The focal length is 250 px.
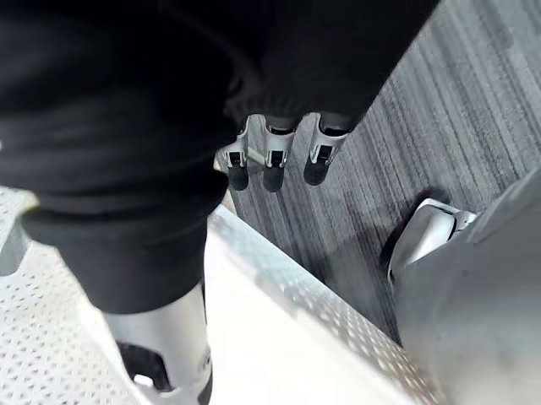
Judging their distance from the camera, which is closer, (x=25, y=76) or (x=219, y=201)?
(x=25, y=76)

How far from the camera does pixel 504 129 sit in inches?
18.79

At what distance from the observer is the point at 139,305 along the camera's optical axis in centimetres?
6.1

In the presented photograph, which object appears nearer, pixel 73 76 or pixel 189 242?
pixel 73 76

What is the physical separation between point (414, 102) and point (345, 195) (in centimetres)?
23.9

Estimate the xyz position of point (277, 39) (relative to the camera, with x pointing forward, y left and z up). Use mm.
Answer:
(56, -3, 38)

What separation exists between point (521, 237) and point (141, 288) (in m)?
0.184

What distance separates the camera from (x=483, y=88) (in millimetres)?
491

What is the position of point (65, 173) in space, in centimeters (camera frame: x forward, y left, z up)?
(4.6, 3.6, 0.7)

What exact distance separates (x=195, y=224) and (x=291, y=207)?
58.7cm

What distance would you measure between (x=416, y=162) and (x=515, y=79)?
8.92 inches

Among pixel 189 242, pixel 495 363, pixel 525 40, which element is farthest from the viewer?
pixel 525 40

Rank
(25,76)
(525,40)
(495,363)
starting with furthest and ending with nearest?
(525,40) > (495,363) > (25,76)

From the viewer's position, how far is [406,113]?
54.2 centimetres

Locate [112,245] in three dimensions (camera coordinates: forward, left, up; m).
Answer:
(0.053, 0.032, -0.007)

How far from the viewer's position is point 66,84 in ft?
0.128

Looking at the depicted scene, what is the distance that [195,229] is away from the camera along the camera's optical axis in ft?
0.205

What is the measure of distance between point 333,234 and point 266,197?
0.643 ft

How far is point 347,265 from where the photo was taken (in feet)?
1.908

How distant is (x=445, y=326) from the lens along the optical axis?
16.5 cm

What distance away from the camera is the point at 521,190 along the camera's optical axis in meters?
0.150

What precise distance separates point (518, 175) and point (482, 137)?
0.095 m

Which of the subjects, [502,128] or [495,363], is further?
[502,128]
